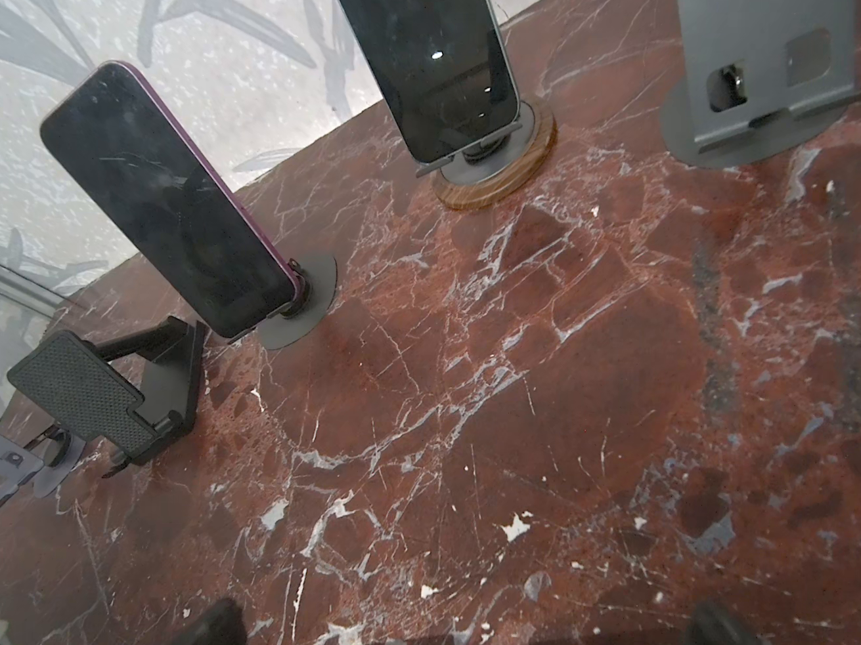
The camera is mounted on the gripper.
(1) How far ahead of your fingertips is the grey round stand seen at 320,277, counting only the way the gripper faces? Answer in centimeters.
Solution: 28.6
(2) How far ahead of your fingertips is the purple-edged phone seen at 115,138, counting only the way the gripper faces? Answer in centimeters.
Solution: 21.7
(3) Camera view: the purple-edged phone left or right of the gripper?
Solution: left
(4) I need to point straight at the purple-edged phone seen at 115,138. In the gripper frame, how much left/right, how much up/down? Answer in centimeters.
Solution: left 19.0, up 8.3
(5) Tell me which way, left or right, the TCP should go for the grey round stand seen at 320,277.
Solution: left
